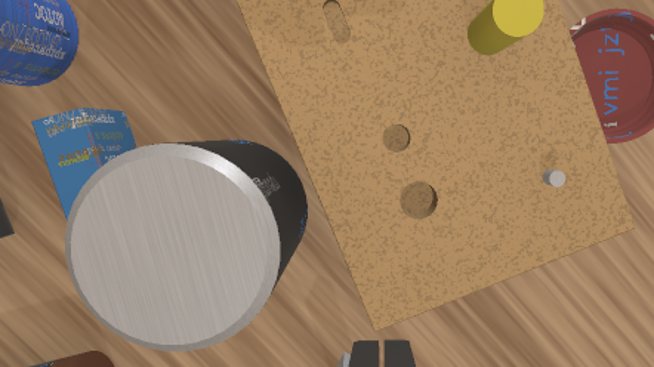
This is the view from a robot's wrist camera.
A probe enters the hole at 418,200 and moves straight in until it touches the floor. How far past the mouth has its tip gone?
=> ~1.4 centimetres
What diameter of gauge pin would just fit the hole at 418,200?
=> ~1.5 centimetres
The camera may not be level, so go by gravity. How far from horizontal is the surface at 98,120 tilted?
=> ~90°
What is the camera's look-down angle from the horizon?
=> ~84°
